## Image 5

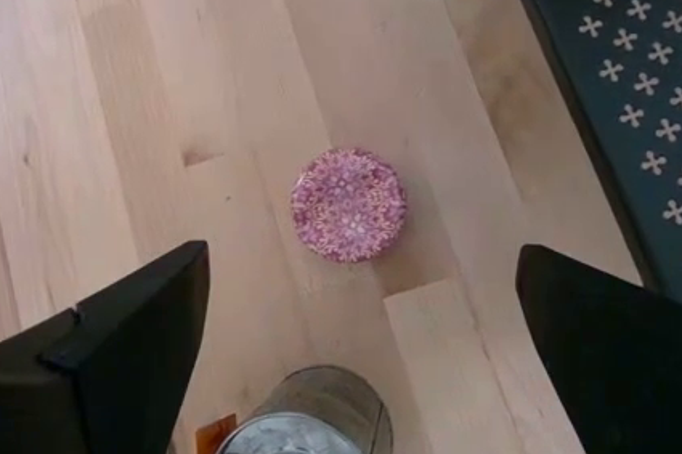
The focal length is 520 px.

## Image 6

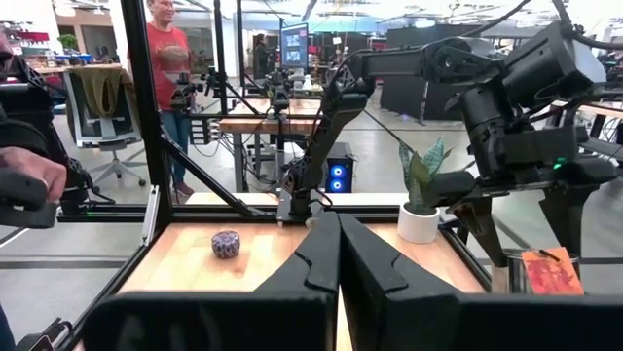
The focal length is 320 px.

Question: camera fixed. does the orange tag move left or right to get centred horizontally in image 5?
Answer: Right.

